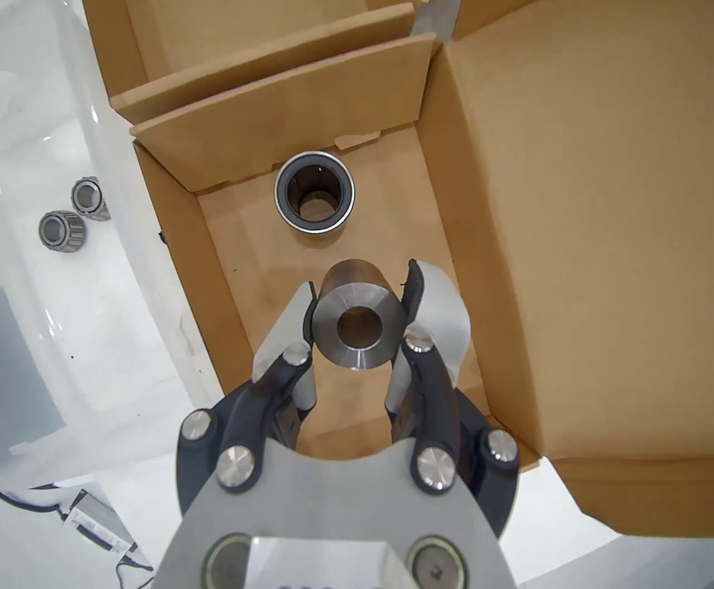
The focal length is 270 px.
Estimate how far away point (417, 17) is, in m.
0.161
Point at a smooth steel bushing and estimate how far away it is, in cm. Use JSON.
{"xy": [313, 184], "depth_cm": 20.2}
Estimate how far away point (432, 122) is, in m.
0.199
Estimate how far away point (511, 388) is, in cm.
20.8
